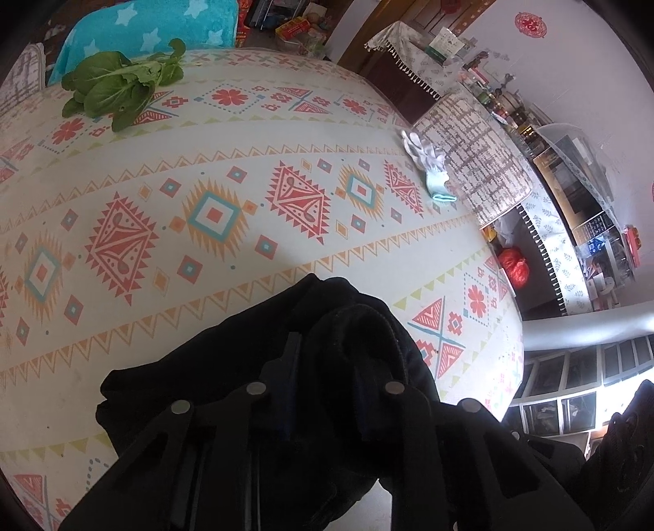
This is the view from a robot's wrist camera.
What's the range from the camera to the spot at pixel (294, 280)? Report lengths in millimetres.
226
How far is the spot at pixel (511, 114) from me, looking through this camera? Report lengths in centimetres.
104
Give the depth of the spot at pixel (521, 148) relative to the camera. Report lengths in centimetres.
88
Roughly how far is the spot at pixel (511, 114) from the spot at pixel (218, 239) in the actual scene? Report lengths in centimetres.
183
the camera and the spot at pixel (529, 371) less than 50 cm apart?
no
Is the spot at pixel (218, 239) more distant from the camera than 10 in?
no
